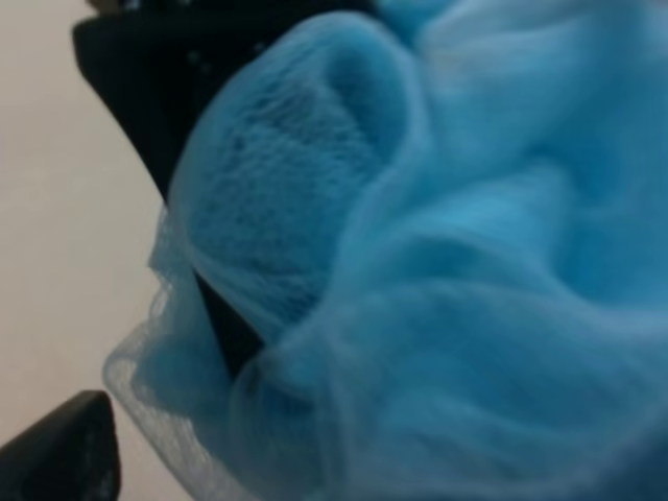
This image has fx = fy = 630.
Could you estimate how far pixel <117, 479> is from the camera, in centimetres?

11.7cm

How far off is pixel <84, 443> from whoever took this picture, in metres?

0.101m

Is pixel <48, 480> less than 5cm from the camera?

No

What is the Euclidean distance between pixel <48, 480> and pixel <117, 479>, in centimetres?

2.9cm

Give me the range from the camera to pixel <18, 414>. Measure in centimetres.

34.3cm

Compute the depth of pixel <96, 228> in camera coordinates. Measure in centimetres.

42.2cm

